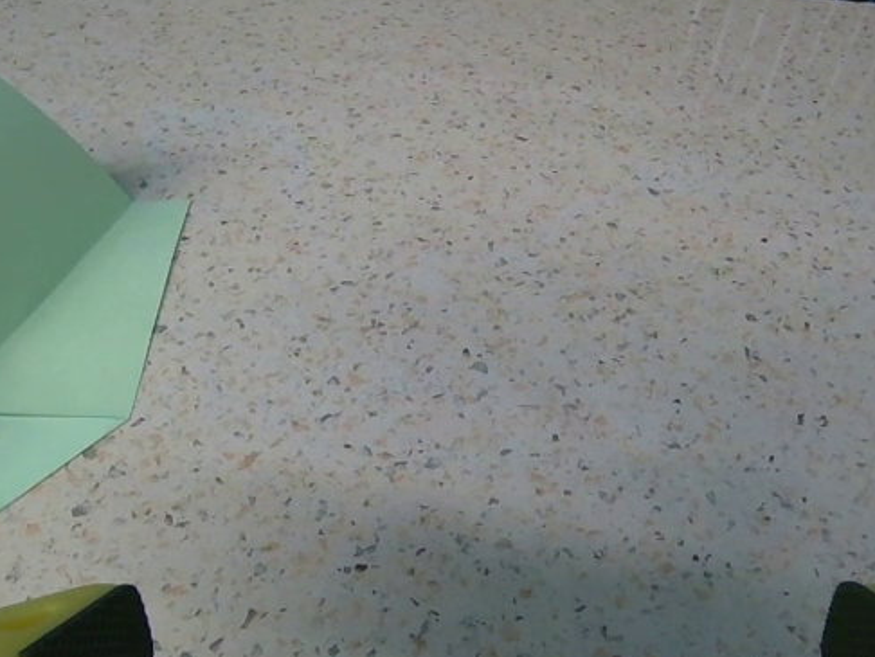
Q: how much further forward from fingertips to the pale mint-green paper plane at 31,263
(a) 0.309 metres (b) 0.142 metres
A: b
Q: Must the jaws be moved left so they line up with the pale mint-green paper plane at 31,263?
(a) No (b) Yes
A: b
